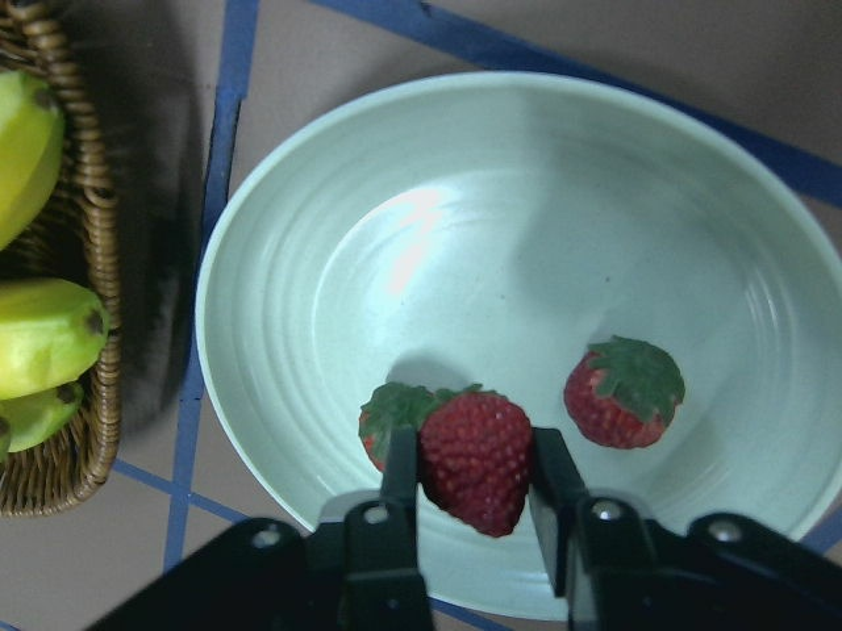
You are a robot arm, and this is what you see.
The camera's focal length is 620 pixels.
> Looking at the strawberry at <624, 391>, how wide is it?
29mm
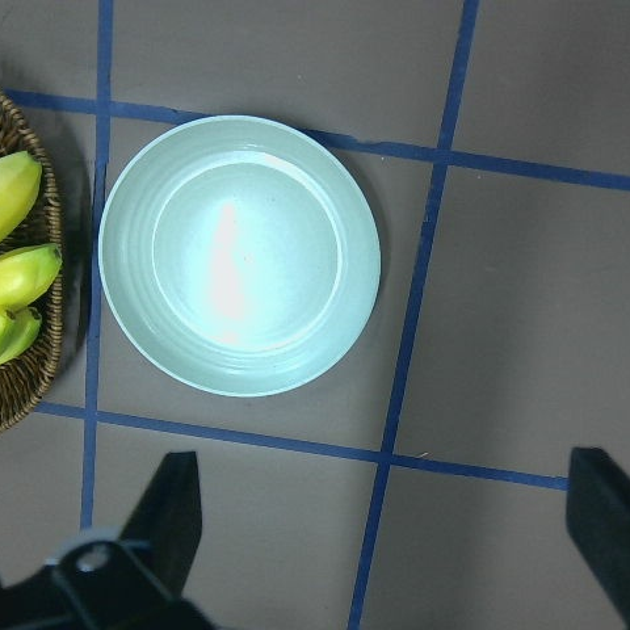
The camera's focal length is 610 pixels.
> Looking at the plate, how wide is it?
196mm
